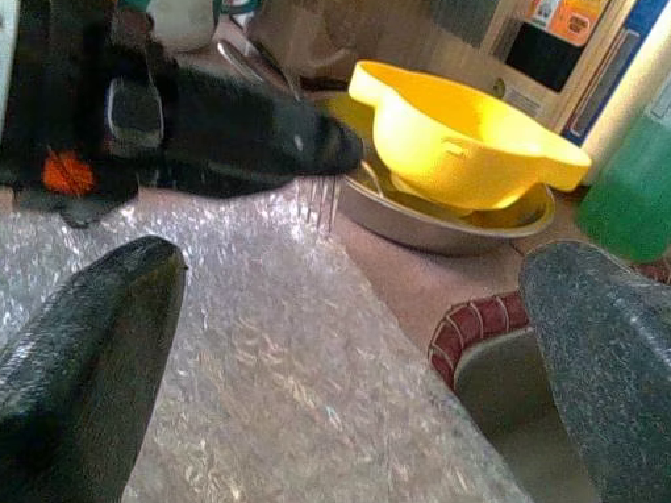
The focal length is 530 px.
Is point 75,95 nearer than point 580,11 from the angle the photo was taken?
Yes

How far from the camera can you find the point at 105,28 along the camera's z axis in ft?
0.401

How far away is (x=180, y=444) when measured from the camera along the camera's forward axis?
0.138 metres

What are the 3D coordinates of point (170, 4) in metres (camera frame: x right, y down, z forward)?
(-0.122, -0.182, 0.381)

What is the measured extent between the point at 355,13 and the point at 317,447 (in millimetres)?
339

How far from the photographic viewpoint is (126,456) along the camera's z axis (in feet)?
0.241

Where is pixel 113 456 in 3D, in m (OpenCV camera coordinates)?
(-0.029, 0.027, 0.069)

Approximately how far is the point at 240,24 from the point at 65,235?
1.072 ft

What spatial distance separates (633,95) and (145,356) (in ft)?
1.163

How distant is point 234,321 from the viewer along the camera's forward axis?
0.587 feet

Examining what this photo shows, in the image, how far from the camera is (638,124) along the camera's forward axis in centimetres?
33.1

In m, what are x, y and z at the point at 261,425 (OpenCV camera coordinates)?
(-0.021, 0.049, 0.149)

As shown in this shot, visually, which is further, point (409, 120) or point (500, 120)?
point (500, 120)

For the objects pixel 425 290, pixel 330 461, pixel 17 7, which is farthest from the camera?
pixel 425 290

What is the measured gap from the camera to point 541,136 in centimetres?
32.6

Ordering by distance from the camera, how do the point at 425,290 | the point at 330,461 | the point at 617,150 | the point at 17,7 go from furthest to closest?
the point at 617,150 → the point at 425,290 → the point at 330,461 → the point at 17,7

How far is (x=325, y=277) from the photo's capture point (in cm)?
21.2

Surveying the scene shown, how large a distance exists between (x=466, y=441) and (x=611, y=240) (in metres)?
0.242

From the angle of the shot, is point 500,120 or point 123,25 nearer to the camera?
point 123,25

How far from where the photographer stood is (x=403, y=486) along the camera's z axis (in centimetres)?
14.6

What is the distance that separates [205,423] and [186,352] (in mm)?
26

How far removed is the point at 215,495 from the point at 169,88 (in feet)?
0.338

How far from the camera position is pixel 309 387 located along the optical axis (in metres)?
0.165
